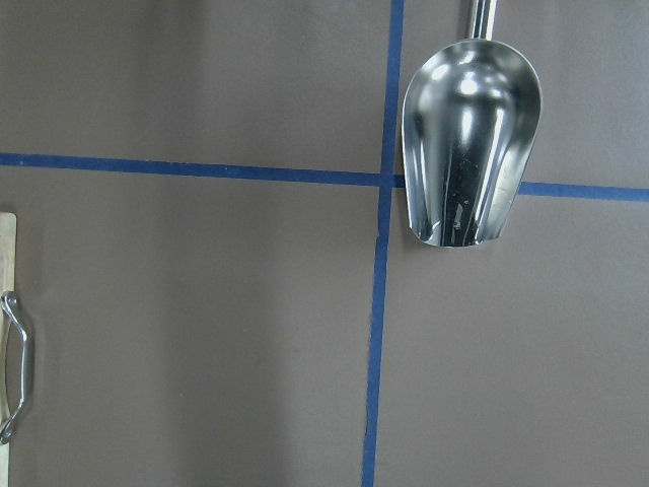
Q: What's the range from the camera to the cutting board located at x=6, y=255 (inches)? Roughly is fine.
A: About 14 in.
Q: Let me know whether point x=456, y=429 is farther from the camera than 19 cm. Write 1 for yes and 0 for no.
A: 1
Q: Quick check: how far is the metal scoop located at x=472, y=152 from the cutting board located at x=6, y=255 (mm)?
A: approx 359 mm
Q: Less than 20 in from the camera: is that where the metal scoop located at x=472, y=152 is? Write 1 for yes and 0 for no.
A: 1
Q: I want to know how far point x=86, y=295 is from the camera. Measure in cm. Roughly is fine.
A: It's 37 cm away.
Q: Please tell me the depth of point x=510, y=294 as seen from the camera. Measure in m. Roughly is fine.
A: That's 0.37 m.
